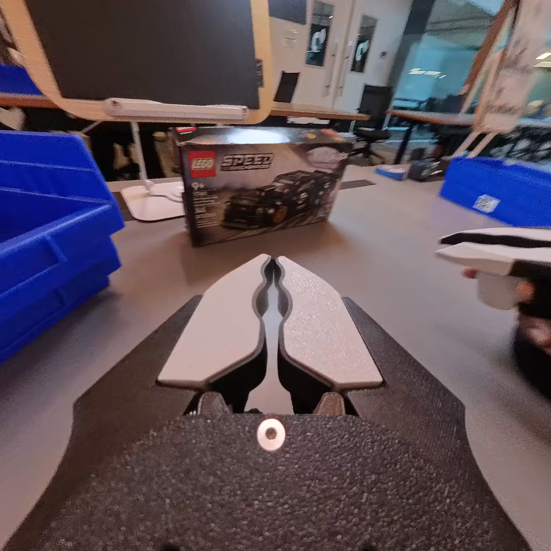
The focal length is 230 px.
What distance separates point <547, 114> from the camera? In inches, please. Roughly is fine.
183

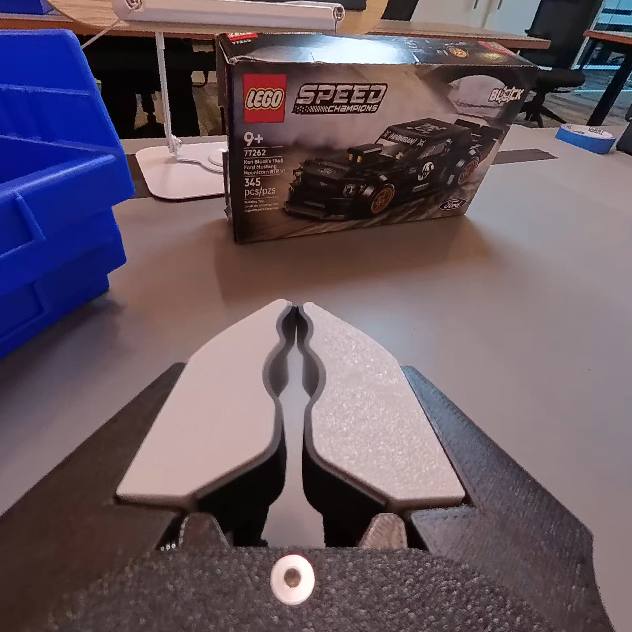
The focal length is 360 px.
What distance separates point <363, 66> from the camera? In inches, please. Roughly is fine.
10

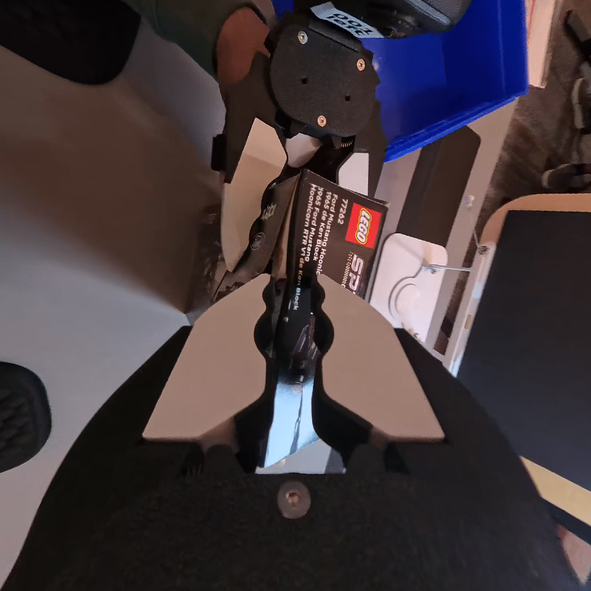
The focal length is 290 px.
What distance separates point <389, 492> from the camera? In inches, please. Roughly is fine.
2

